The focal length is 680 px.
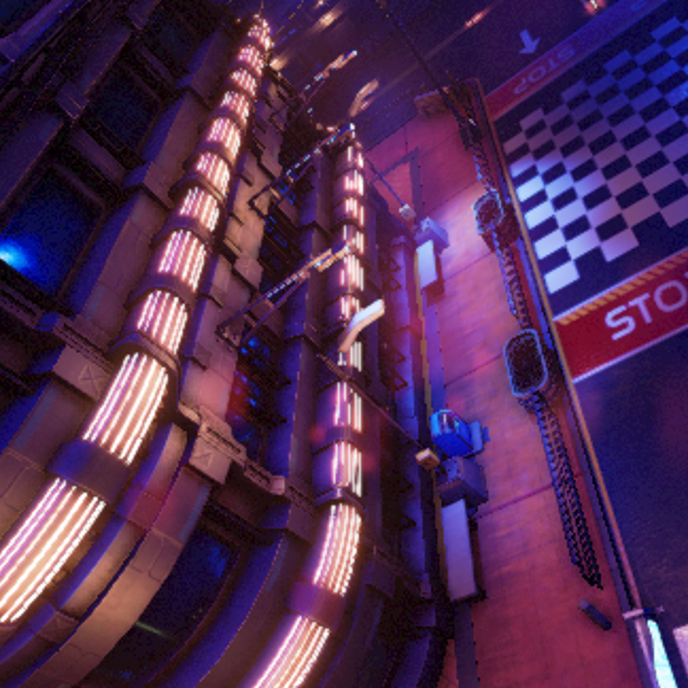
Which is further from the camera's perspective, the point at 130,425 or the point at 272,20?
the point at 272,20

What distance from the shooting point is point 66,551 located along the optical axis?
29.2ft

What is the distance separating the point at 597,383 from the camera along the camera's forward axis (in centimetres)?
1665

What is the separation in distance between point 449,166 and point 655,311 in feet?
47.0

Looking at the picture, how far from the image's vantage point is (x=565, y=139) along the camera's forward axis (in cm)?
2490

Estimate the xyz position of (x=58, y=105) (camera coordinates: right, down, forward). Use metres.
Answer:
(-5.01, -4.15, 12.88)

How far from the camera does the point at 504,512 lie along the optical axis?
15728 millimetres

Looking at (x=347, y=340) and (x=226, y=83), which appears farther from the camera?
(x=226, y=83)

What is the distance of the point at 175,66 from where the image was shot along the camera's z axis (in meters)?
19.4

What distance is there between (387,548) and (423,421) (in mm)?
5842

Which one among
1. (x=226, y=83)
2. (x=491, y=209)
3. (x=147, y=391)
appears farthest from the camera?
(x=491, y=209)

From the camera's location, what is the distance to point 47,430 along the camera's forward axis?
9427mm

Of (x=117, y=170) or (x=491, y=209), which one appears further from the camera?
(x=491, y=209)

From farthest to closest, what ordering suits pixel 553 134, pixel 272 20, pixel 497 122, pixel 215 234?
1. pixel 272 20
2. pixel 497 122
3. pixel 553 134
4. pixel 215 234

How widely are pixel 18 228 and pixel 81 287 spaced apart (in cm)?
145

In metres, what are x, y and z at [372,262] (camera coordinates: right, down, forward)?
(1.02, -2.55, 22.44)

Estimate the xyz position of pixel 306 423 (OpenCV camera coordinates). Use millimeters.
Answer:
(-741, 1754, 14407)

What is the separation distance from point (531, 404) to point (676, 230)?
21.3 feet

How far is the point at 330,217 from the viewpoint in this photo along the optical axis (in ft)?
69.8

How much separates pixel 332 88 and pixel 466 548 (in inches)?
1573

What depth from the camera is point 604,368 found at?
55.2ft

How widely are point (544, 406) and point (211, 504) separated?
9271 mm

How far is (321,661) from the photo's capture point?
483 inches
